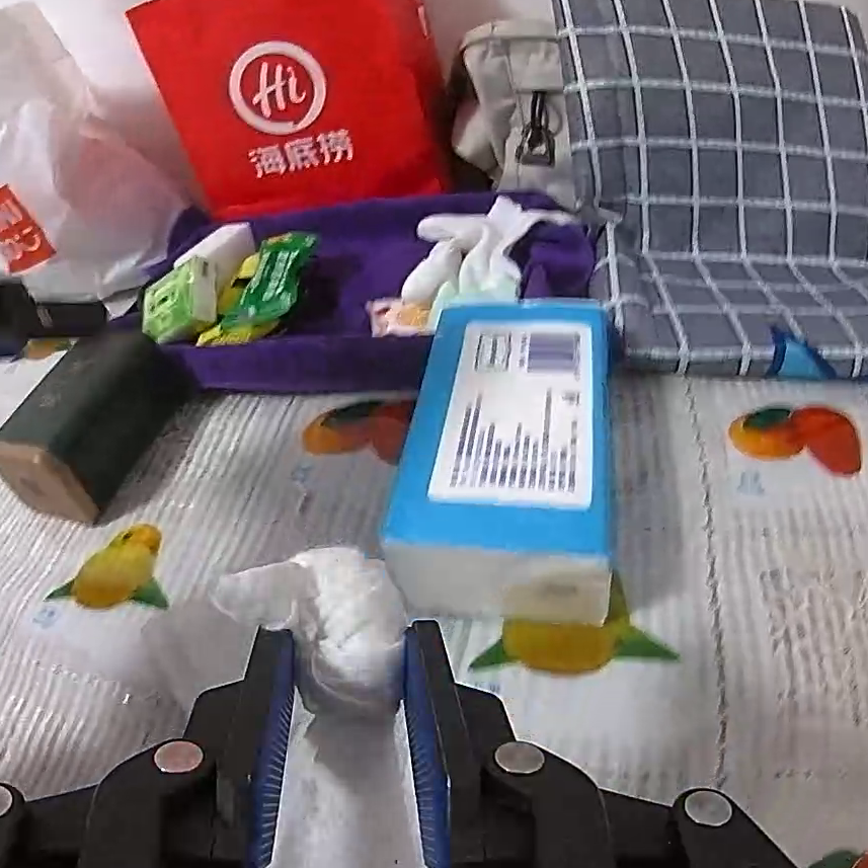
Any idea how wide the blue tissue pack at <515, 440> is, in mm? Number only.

88

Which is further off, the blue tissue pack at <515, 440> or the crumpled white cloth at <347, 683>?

blue tissue pack

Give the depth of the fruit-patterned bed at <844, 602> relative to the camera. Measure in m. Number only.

0.211

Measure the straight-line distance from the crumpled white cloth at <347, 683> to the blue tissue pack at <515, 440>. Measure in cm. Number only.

15.9

